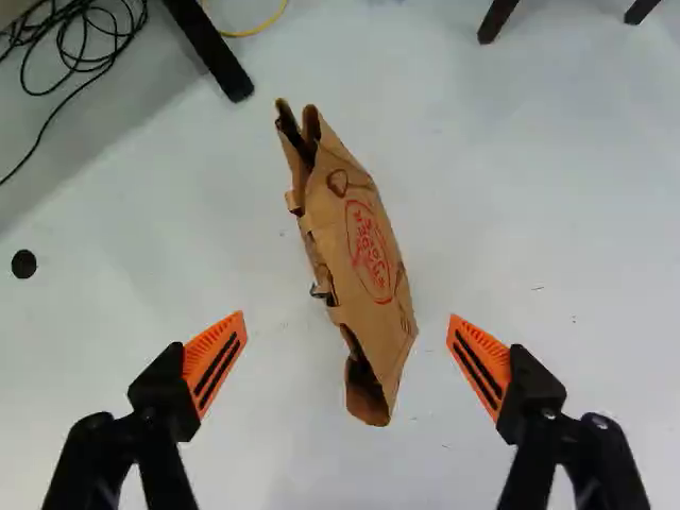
Camera distance of pixel [475, 43] in cm? Digits only. 62
Could you estimate how far pixel [123, 235] is from the camera in cm? Digits only. 61
Estimate the camera's range to pixel [506, 163]. In cm, please. Digits only. 60
i need the depth for pixel [217, 411]
In cm, please. Digits only. 59
What's the z-distance of pixel [316, 168] from the camera in cm? Digits only. 29
